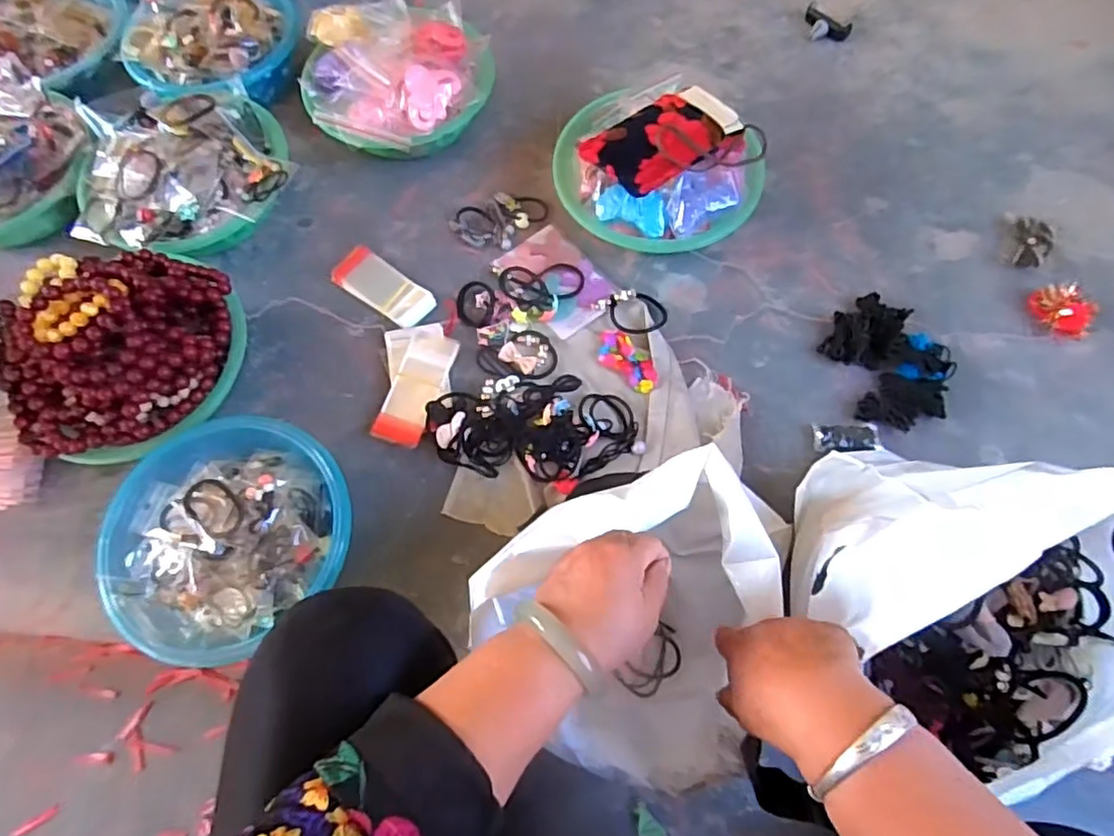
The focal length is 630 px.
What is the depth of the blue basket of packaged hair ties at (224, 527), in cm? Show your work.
Edge pixels: (96, 541), (351, 541)
Real size ~ 24.6 cm
Size in the image = 351 - 96 = 255 px
Depth = focal length * real size / size in the image = 630 * 24.6 / 255 = 60.8 cm
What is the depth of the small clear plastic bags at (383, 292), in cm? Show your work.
Edge pixels: (342, 259), (424, 317)
Real size ~ 12.0 cm
Size in the image = sqrt((424 - 342)**2 + (317 - 259)**2) = 100 px
Depth = focal length * real size / size in the image = 630 * 12.0 / 100 = 75.6 cm
